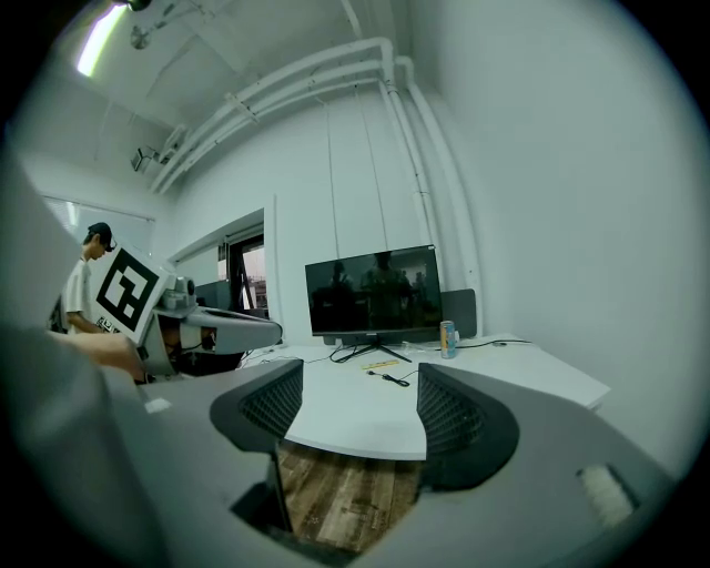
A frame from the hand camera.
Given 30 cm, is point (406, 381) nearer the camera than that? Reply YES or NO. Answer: NO
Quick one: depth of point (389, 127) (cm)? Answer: 91.6 cm.
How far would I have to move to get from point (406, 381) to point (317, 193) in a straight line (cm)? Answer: ~115.6 cm
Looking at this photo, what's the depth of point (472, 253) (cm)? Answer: Maybe 73.2 cm.
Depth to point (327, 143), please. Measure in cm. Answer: 103.2 cm from the camera.
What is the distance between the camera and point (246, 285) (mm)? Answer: 1592 mm from the camera.
